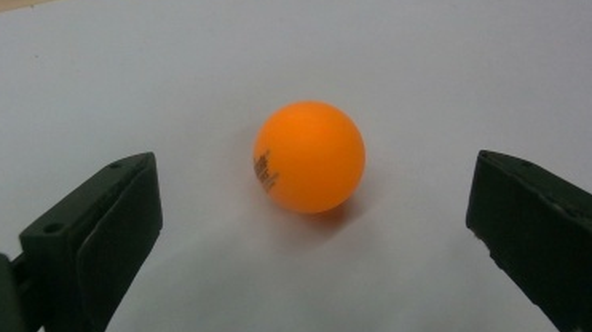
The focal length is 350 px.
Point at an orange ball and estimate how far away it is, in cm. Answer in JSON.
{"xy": [308, 149], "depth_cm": 11.1}
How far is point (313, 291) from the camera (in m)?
0.119
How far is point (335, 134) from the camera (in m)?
0.113
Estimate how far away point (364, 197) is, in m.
0.142
